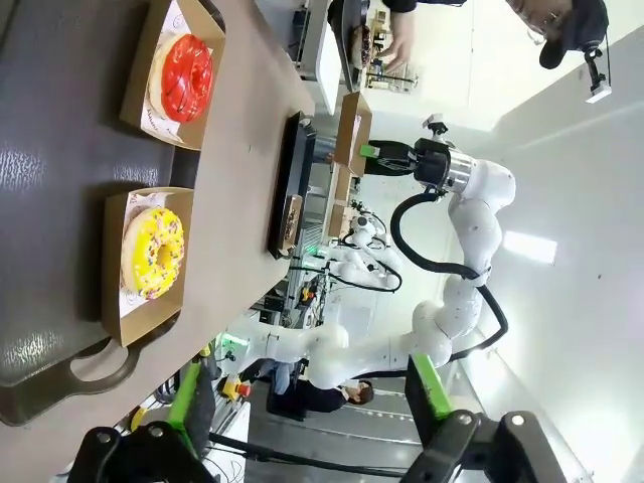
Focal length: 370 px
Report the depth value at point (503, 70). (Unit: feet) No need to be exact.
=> 12 feet from the camera.
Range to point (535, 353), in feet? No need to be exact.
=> Point (535, 353) sits about 7 feet away.
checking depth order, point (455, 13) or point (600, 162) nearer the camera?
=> It's point (600, 162).
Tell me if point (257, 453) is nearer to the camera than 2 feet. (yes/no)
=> No.
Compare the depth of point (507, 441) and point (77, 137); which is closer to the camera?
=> Closer: point (507, 441)
